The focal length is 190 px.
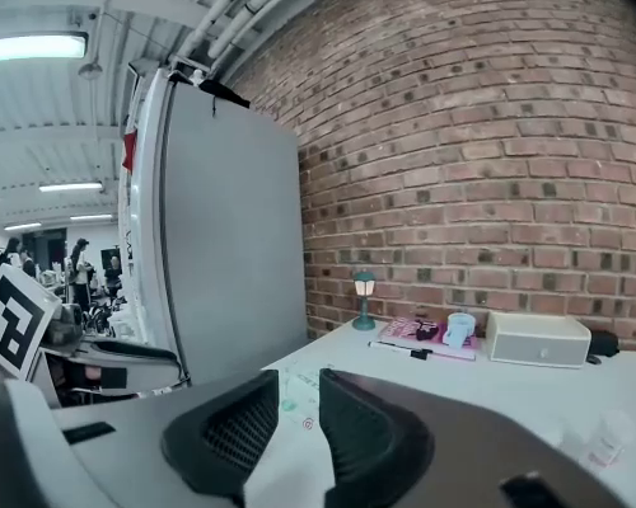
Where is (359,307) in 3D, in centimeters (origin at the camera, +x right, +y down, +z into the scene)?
(15.5, 19.7, 69.0)

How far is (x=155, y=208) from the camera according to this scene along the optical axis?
1.148 feet

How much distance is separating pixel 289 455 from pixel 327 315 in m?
0.617

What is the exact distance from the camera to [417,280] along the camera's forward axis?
1.854 feet

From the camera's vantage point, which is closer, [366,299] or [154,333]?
[154,333]

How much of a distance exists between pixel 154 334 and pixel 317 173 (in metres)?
0.776

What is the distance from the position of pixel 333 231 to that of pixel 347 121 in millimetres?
435

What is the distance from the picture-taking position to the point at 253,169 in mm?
580

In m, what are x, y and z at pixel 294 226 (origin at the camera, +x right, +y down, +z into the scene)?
(-0.087, -0.104, 0.724)

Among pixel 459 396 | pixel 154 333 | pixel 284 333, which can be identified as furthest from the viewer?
pixel 284 333

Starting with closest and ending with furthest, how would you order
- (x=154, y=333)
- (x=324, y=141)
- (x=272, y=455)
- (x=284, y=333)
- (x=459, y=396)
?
1. (x=272, y=455)
2. (x=459, y=396)
3. (x=154, y=333)
4. (x=284, y=333)
5. (x=324, y=141)

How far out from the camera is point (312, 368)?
313mm

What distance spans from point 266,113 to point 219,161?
2.375 feet

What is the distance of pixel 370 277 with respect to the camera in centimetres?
56.7

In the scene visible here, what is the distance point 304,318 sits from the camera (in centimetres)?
75.3

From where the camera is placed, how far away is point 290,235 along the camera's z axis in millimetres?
705

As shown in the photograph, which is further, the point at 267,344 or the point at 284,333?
the point at 284,333

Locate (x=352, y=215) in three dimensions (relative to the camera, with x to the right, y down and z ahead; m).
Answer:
(0.126, -0.140, 0.694)

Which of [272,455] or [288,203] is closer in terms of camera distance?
[272,455]

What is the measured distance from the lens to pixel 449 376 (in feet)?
0.981

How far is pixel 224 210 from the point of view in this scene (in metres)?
0.497

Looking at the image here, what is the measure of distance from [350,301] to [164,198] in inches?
26.28

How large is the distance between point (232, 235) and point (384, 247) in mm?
477
